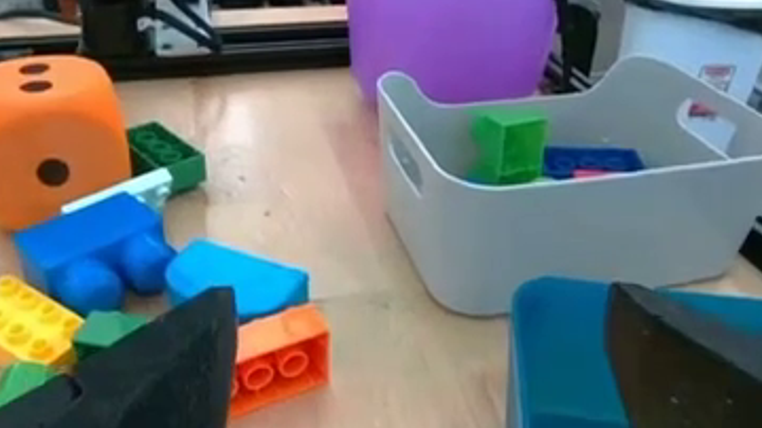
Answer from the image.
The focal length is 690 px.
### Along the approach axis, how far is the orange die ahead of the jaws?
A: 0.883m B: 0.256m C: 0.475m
B

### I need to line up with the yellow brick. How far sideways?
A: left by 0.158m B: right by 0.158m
A

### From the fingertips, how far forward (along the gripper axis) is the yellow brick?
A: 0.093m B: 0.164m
B

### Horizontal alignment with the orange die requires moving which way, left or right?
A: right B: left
B

